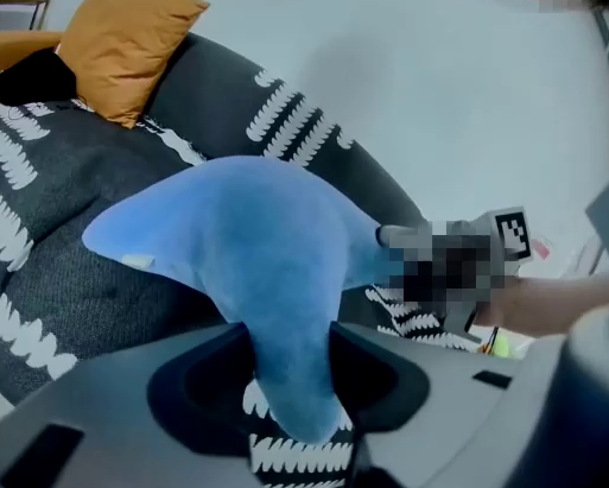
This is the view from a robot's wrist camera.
Input: depth from camera for the spot at pixel (365, 194)
A rough figure will do.
Output: 0.50 m
Input: Estimate the real-world distance between the spot at pixel (297, 158) and the spot at pixel (424, 97). A rough figure will do.
Output: 0.43 m
Input: Taking 0.24 m as the threshold, is the spot at pixel (406, 196) beyond it from the camera? (yes/no)
Output: yes
Input: Estimate how far from the lens the spot at pixel (424, 97) is. A rough figure will do.
Output: 0.39 m
Input: ok so the spot at pixel (251, 138) and the spot at pixel (391, 147), which one is further away from the camera in this shot
Output: the spot at pixel (391, 147)
